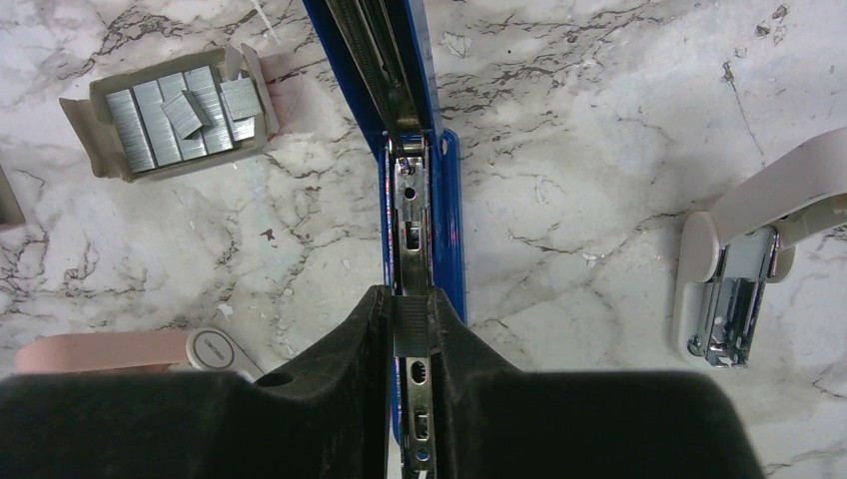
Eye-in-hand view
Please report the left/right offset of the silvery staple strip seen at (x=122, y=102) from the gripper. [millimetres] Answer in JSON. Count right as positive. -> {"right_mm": -125}
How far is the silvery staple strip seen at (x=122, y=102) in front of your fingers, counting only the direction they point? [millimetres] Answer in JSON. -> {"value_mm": 83}
